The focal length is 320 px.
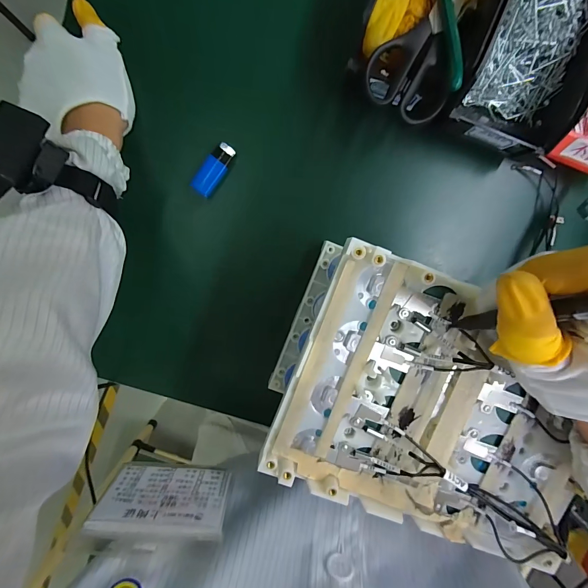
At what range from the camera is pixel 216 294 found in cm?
44.7

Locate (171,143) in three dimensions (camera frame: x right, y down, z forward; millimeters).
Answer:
(-146, -179, 385)

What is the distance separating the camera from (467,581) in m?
0.25

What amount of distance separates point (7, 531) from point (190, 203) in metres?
0.35

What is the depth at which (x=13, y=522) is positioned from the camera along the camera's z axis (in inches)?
6.21

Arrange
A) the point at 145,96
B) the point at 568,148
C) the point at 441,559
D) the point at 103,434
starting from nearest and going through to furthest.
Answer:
the point at 441,559 < the point at 568,148 < the point at 145,96 < the point at 103,434

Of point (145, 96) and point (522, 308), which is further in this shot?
point (145, 96)

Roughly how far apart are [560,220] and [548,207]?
23mm

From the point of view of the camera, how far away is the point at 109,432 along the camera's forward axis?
1.24 m

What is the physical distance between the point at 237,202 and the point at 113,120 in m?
0.19

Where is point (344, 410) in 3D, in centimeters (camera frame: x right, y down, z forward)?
(3.6, 8.2, 22.8)

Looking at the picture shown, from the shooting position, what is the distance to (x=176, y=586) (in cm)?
20.2

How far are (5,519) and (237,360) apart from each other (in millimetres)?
316

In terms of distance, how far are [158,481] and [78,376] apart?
11.5 cm

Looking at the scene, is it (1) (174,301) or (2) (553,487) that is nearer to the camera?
(2) (553,487)

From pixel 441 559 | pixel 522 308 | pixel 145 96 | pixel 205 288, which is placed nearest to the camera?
pixel 522 308

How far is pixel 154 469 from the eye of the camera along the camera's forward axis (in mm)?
274

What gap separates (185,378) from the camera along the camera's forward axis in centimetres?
40.8

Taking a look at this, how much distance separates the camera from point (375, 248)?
0.20m

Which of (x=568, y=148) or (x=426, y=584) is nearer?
(x=426, y=584)

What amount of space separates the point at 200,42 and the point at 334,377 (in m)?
0.41

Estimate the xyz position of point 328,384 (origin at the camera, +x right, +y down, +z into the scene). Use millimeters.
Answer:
(24, 64, 227)

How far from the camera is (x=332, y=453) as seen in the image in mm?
233
